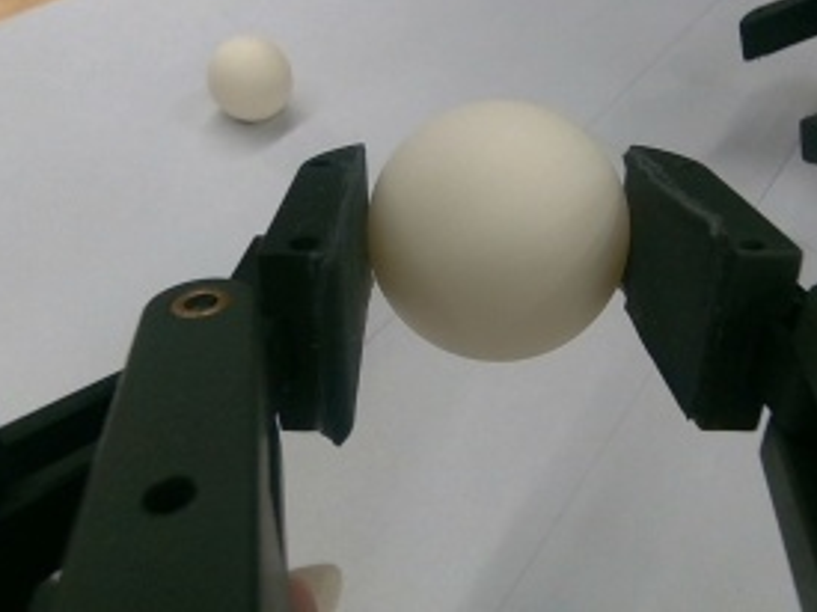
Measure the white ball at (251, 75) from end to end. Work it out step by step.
True span ≈ 3.8 cm
Opposite edges: (251, 37), (251, 120)
Span in the image = 120 − 37 = 83 px
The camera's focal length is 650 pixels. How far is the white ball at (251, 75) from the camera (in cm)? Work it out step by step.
Distance from the camera = focal length × true span / span in the image = 650 × 3.8 / 83 = 29.8 cm
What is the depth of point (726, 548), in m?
0.206
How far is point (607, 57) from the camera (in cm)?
38.6
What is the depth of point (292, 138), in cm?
31.7
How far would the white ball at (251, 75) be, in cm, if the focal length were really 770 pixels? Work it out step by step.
Distance from the camera = focal length × true span / span in the image = 770 × 3.8 / 83 = 35.3 cm
